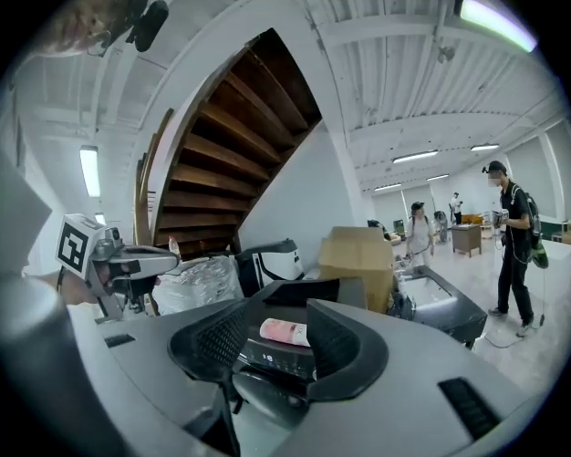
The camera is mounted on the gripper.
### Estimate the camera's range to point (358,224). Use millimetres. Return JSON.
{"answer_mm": 1625}

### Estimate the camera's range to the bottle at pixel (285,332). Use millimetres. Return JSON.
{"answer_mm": 331}

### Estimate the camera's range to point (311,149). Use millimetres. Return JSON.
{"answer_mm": 1594}

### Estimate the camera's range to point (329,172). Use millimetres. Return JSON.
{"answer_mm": 1564}

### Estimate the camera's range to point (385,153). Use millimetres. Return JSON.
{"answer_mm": 2571}

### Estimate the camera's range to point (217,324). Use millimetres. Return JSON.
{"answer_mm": 62}

